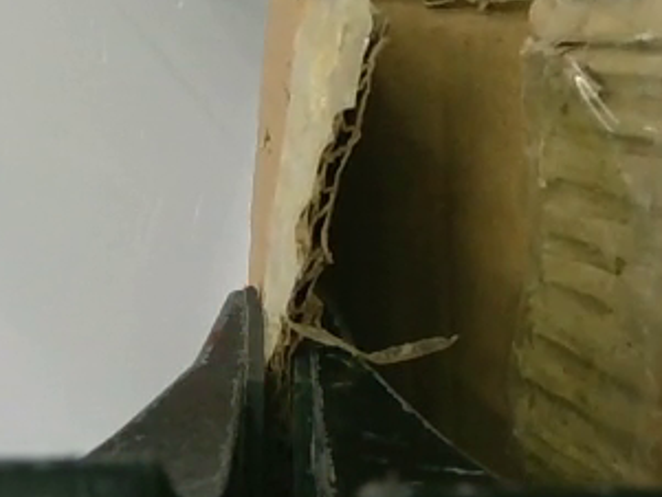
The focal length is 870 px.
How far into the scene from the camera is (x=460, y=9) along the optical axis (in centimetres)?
11.7

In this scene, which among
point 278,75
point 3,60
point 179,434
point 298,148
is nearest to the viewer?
point 179,434

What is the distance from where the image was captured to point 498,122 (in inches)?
4.36

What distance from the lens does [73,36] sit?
641 millimetres

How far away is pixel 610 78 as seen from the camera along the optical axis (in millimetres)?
90

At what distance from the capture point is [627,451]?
0.320ft

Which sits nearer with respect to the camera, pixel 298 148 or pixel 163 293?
pixel 298 148

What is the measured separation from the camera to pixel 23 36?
2.051 feet

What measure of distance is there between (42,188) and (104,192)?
1.92 inches

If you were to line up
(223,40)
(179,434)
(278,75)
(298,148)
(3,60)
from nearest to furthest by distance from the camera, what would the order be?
(179,434) < (298,148) < (278,75) < (3,60) < (223,40)

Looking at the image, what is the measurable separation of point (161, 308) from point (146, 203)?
9.7 cm

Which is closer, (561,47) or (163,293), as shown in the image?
(561,47)

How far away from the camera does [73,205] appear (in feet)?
2.24

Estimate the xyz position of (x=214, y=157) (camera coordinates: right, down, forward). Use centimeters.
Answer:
(-9.8, -7.7, 72.0)

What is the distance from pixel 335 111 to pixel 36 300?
2.123 feet

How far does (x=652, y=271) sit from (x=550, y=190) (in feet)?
0.05

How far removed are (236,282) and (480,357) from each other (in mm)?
656

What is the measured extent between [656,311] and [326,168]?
0.128 ft

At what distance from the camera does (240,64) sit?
0.70 metres

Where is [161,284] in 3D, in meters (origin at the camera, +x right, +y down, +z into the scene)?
(-0.146, 0.030, 0.737)

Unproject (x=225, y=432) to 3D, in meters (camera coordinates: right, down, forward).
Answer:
(-0.010, 0.018, 0.085)

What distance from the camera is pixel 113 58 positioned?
0.66 metres

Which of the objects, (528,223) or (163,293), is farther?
(163,293)
